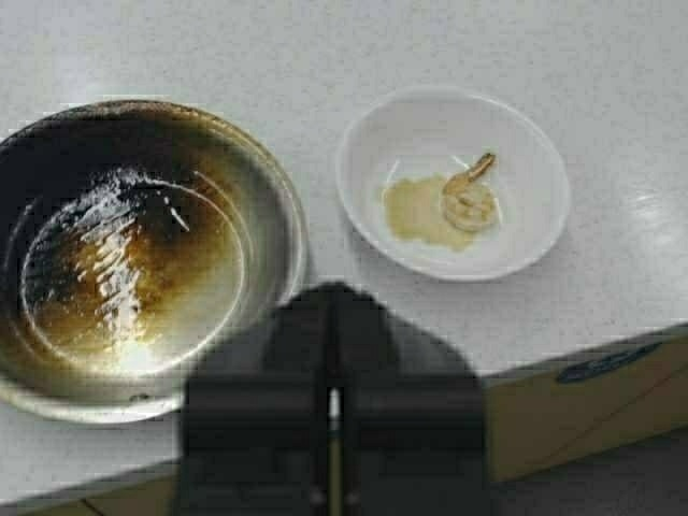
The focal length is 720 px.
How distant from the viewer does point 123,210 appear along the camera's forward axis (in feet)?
1.573

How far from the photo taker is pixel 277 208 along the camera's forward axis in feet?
1.517

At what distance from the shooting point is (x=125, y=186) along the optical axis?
1.589ft

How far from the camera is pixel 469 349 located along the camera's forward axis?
1.535ft

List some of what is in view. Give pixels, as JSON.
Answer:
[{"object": "shrimp", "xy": [469, 198]}]

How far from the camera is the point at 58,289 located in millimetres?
453

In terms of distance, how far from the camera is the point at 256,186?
1.553 feet
